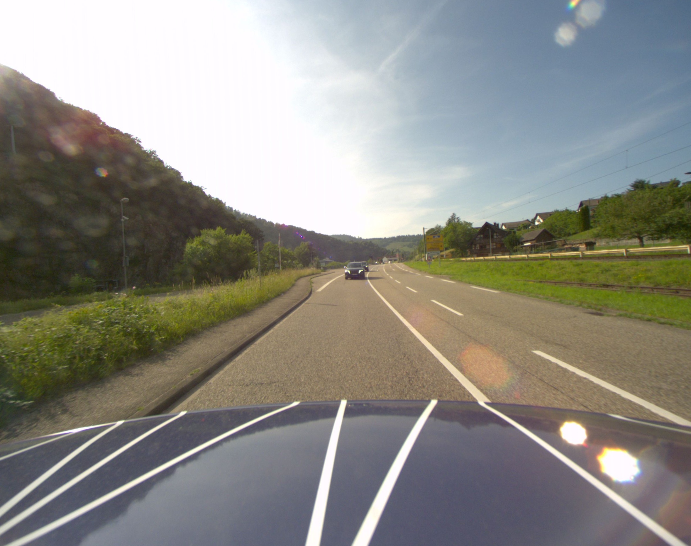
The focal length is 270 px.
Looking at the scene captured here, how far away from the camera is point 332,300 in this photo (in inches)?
480

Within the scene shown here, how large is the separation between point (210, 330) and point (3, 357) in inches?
133

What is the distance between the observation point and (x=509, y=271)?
2117 cm

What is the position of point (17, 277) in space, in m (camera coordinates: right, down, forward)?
(-69.12, 0.93, 56.01)

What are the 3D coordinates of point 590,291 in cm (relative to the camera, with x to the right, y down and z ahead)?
(982, 74, 1075)

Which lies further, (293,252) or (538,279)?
(293,252)

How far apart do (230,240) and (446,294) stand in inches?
1132

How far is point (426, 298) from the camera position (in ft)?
38.5

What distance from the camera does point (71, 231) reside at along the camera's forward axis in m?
66.8

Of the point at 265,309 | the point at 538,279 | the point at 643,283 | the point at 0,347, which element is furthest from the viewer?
the point at 538,279

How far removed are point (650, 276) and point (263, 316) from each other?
16.5 m

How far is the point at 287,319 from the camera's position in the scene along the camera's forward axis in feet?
27.5

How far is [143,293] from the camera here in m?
22.9

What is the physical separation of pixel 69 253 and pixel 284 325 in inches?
3434

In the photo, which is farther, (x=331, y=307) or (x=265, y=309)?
(x=331, y=307)

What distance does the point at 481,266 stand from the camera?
85.7 ft

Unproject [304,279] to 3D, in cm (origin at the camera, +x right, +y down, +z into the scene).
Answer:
(-436, 62, 2855)

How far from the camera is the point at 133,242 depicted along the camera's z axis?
240 ft

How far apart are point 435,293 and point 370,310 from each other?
5.55 metres

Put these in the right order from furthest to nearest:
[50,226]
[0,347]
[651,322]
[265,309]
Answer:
1. [50,226]
2. [265,309]
3. [651,322]
4. [0,347]

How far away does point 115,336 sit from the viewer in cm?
457

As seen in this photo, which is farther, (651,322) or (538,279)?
(538,279)

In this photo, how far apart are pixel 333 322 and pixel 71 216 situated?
92418 millimetres
